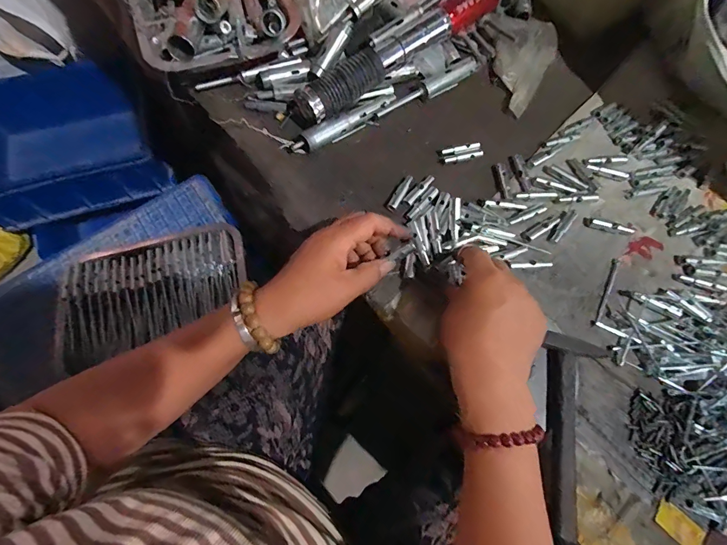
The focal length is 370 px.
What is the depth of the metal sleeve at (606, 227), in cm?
44.2
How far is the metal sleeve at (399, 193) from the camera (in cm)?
43.5
